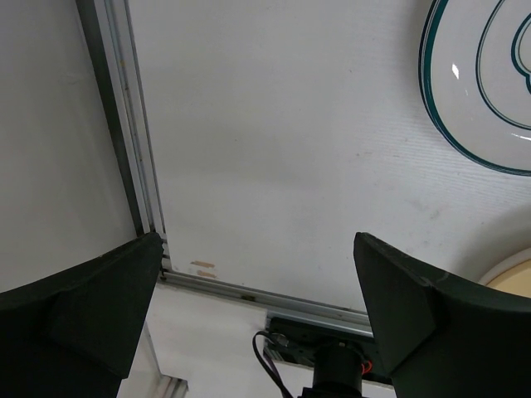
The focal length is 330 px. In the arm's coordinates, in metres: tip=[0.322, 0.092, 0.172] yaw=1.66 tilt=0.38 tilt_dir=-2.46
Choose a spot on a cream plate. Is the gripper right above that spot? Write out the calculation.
Cream plate: pixel (474, 65)
Where the gripper would land: (300, 124)
Offset right in the image ≈ 0.118 m
Offset up in the image ≈ 0.053 m
Image right, in the arm's axes = (cos(yaw), sin(yaw)) = (cos(1.66), sin(1.66)) = (-0.089, 0.996)
Image up, in the arm's axes = (-sin(yaw), cos(yaw)) = (-0.996, -0.089)
Move = offset right * image right + offset up * image up = 0.118 * (-0.089, 0.996) + 0.053 * (-0.996, -0.089) = (-0.063, 0.113) m
New position = tip + move = (0.322, 0.092) + (-0.063, 0.113) = (0.259, 0.205) m
Length of the move = sqrt((-0.063)^2 + 0.113^2) = 0.129 m
Lined up (within 0.02 m)? 0.129 >= 0.02, so no
